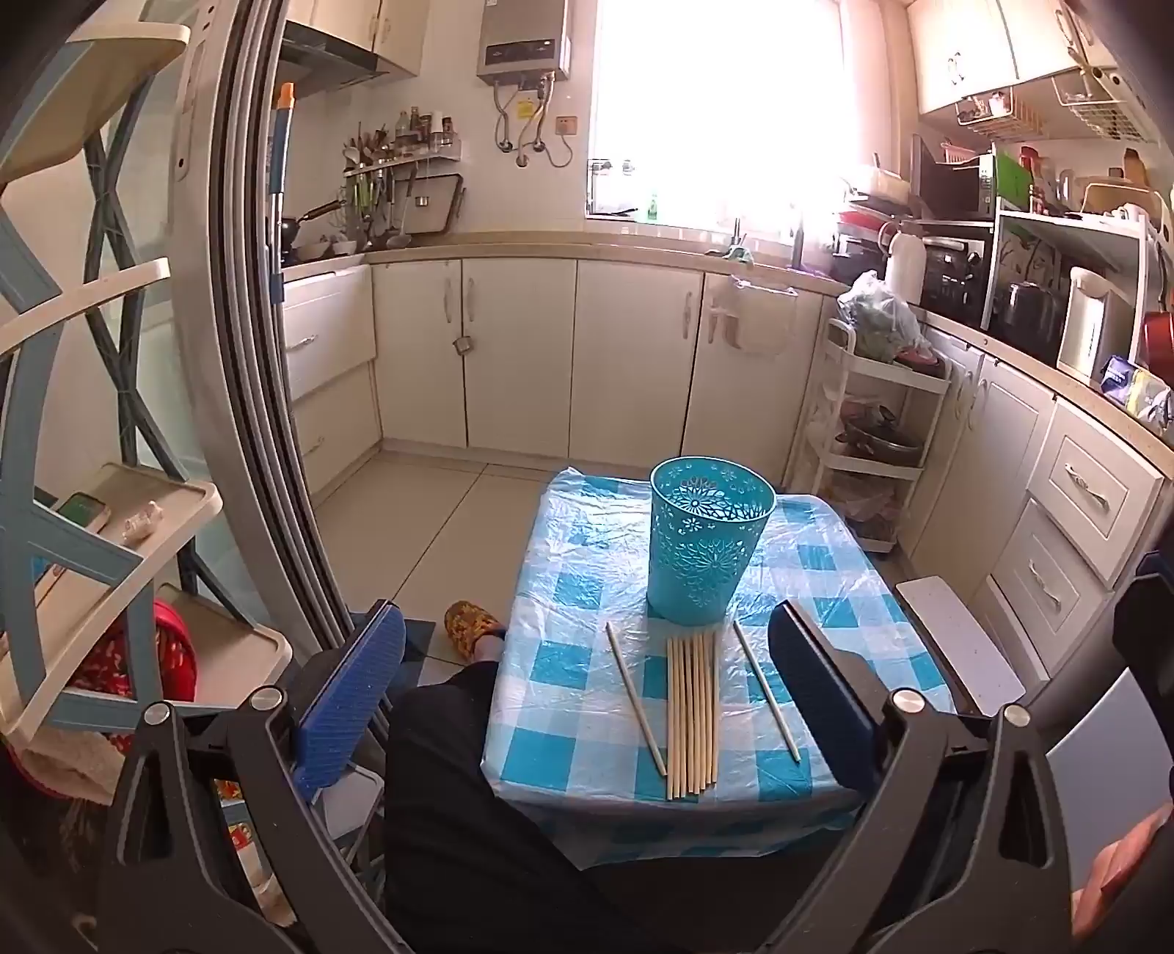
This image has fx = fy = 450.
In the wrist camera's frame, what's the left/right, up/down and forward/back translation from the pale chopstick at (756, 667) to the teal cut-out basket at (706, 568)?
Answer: 6.1 cm to the left; 11.2 cm up; 0.7 cm forward
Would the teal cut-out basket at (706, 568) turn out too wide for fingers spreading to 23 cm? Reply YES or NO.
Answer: NO
